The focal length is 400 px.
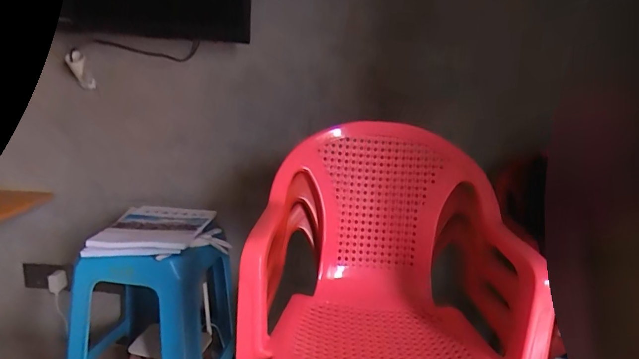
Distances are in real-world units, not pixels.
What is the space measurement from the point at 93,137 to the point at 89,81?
16.0 cm

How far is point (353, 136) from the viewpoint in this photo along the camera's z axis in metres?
0.869

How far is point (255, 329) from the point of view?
1.997 feet

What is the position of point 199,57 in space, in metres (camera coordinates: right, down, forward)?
(-0.363, -0.369, 1.201)

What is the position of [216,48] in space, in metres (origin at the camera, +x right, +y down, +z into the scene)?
(-0.305, -0.389, 1.175)

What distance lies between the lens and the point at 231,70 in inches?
45.64

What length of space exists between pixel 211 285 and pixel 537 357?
861 millimetres

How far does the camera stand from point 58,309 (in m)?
1.288

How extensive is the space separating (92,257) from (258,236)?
48.0cm

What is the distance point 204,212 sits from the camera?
108.7 centimetres

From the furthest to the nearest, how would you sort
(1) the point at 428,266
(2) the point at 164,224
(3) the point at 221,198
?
(3) the point at 221,198
(2) the point at 164,224
(1) the point at 428,266

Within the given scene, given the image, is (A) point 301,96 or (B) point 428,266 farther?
(A) point 301,96

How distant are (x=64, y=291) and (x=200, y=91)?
79.3 cm

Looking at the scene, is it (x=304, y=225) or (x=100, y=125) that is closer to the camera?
(x=304, y=225)

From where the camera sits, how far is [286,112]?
1175 mm

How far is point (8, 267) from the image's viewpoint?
1.290m

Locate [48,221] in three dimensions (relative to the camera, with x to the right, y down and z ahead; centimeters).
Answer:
(-86.4, 13.5, 126.5)

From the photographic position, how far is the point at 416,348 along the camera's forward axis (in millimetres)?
693

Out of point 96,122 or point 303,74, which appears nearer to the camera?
point 303,74

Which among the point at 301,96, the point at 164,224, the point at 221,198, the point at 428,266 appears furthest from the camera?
the point at 221,198

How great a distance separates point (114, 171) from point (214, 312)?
515 mm

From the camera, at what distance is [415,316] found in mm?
770

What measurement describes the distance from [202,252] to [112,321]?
1.872 ft
